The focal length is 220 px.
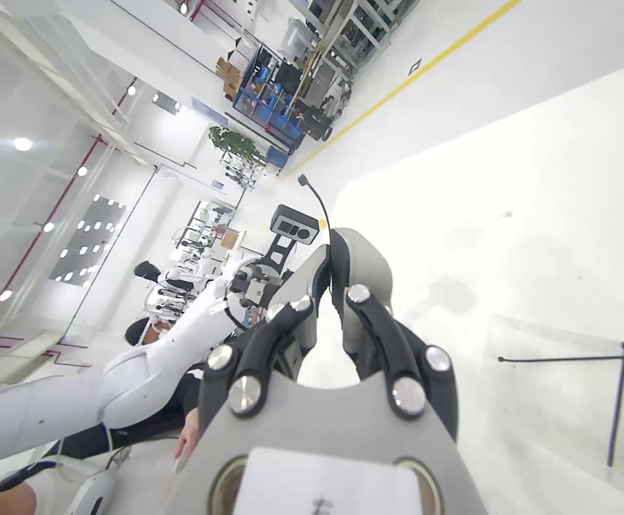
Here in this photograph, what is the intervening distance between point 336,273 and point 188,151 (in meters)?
7.331

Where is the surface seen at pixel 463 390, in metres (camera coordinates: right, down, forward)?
(0.155, 0.174, 0.253)

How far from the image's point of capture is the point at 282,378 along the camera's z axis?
0.064m

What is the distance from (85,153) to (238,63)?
4486 millimetres

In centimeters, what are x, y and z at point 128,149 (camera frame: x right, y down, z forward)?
(-512.2, -229.9, 550.3)

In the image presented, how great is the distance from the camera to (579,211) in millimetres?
236

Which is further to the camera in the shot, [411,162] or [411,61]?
[411,61]

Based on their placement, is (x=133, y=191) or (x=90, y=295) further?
(x=133, y=191)

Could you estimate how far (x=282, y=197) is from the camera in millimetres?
4354

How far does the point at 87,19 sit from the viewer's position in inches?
135.18

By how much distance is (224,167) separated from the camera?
5.911m

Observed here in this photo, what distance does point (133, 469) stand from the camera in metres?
0.624

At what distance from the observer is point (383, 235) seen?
479mm

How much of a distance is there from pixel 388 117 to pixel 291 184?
7.865 ft

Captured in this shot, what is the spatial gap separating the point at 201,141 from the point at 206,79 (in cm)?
182.1

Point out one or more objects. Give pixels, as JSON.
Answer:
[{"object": "zip tie", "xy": [321, 204]}]

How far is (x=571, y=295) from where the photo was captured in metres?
0.215

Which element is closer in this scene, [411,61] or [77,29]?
[411,61]
